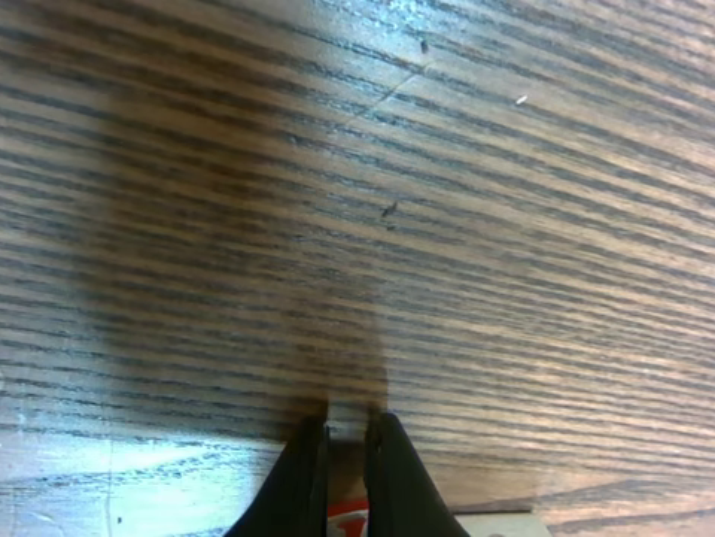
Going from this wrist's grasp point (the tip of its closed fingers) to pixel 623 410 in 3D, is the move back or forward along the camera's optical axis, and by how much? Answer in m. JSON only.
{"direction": "forward", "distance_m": 0.019}

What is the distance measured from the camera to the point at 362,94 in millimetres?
75

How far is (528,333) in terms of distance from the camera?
99mm

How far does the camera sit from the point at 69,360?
0.080 m

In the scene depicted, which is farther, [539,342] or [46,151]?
[539,342]

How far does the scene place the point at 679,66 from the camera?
85mm

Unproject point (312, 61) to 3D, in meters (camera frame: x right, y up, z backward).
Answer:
(-0.007, 0.031, -0.072)

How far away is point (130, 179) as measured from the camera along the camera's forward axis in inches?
2.83

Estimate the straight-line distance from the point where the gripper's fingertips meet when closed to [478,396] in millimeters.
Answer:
31

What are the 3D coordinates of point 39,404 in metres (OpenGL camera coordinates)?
(-0.055, -0.024, -0.081)

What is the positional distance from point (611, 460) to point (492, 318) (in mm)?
56

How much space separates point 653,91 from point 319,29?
0.060 metres

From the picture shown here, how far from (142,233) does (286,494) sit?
0.146 feet

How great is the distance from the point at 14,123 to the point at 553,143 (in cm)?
8.5

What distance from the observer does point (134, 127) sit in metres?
0.069

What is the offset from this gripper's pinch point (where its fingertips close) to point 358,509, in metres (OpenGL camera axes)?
(0.004, -0.017, -0.007)

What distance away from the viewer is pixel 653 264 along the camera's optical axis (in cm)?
10.0

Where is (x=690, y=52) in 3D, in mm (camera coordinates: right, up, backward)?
(58, 37, -85)

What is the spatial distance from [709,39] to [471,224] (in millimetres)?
51

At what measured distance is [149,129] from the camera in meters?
0.070

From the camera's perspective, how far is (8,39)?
6.2cm

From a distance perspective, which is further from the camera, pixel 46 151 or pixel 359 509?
pixel 359 509

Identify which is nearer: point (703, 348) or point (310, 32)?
point (310, 32)

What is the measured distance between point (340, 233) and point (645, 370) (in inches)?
3.11

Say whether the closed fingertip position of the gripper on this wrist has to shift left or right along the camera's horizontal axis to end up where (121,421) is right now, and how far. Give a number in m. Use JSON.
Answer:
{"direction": "left", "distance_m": 0.039}
